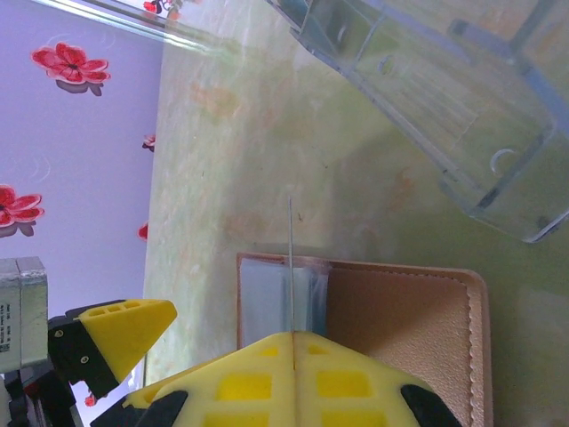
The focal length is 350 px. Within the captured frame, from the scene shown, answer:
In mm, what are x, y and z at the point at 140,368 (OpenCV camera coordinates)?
(-220, 232, 516)

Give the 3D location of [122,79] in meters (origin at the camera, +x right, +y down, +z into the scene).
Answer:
(-0.317, -0.259, 0.660)

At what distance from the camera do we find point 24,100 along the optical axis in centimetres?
58.1

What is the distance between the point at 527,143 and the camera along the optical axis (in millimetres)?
86

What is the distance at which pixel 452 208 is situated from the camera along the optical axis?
4.03 inches

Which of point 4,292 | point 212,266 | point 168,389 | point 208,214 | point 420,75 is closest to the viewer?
point 168,389

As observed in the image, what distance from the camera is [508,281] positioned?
0.286 ft

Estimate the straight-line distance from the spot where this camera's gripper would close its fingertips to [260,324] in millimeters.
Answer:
86

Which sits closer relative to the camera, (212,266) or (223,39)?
(212,266)

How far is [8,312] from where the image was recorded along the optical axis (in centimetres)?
14.1

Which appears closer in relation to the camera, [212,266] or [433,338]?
[433,338]

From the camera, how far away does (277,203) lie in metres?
0.20

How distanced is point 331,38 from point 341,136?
0.04m

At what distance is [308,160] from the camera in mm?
174

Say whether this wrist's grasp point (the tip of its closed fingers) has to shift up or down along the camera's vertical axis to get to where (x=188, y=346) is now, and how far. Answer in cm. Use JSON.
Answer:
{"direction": "down", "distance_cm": 8.8}

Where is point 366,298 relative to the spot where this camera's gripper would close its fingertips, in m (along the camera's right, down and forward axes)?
(0.027, -0.006, 0.031)

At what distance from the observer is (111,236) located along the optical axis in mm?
633

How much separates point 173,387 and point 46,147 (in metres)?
0.68

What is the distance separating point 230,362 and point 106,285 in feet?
2.09

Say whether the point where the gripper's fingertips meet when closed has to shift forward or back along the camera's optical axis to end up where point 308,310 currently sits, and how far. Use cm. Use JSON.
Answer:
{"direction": "forward", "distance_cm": 4.9}

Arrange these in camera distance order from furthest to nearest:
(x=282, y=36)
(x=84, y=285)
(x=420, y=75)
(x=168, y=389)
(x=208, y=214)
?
1. (x=84, y=285)
2. (x=208, y=214)
3. (x=282, y=36)
4. (x=420, y=75)
5. (x=168, y=389)

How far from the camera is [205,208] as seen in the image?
0.32 meters

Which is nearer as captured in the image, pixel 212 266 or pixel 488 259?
pixel 488 259

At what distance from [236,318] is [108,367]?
0.10 meters

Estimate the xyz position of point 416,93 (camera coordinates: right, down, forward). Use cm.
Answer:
(4.4, -4.1, 11.7)

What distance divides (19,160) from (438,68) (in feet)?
2.23

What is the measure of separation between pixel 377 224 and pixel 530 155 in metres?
0.05
